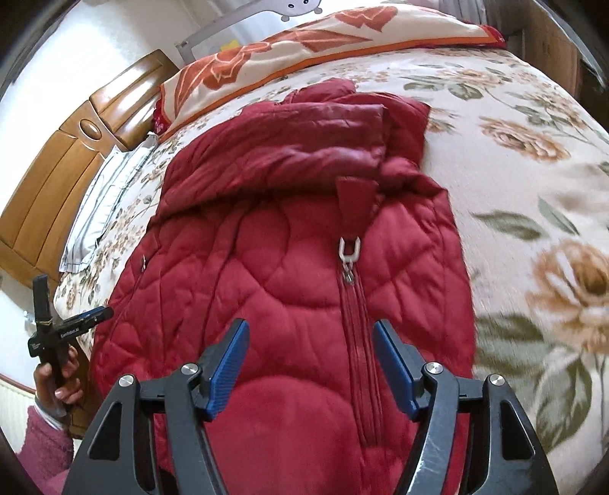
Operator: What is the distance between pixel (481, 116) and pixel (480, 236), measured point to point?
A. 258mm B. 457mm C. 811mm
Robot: A
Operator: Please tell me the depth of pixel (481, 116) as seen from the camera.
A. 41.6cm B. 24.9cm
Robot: B
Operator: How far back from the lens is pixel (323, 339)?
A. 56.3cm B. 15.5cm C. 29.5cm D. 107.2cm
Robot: B
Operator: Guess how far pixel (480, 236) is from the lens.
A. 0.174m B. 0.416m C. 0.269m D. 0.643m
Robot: A
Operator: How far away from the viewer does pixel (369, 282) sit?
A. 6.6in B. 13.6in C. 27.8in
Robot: A
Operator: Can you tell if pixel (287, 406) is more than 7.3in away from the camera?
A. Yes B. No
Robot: B
